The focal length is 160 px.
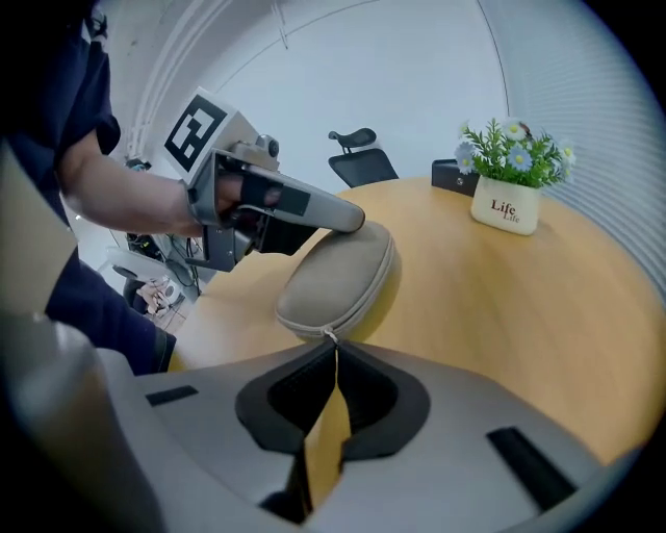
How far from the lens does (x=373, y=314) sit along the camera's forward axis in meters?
0.149

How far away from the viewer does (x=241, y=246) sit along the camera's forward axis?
13.7cm

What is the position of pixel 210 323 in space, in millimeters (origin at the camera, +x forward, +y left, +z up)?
(195, 189, -88)

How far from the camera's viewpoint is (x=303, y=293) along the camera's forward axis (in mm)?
133

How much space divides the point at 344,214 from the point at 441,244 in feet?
0.538

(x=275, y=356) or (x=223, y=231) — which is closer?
(x=275, y=356)

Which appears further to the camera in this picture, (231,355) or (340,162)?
(340,162)

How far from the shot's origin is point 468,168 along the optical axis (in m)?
0.166

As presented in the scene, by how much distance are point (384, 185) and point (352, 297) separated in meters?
0.577

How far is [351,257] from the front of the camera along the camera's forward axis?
0.135 meters

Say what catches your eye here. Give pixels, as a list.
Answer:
- table (501, 303)

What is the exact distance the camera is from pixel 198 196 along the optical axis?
91 mm

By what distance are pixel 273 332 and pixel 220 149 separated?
17.6 cm

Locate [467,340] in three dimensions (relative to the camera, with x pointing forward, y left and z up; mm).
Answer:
(98, -108, -61)

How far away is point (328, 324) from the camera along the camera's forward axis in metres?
0.129

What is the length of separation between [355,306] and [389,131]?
4.383 feet

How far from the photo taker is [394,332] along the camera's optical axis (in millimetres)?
127
